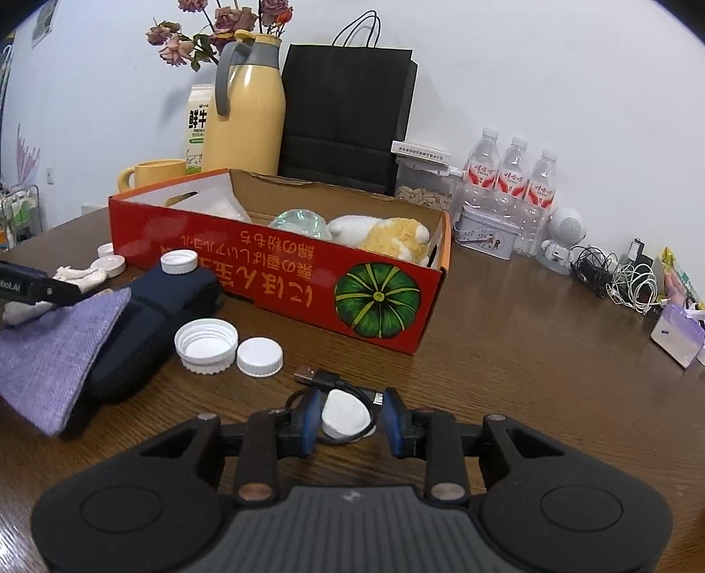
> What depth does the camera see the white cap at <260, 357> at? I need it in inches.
7.6 in
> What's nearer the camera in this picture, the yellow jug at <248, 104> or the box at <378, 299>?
the box
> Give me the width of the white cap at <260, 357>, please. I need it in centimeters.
2.8 cm
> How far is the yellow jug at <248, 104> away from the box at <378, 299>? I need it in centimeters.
40.7 cm
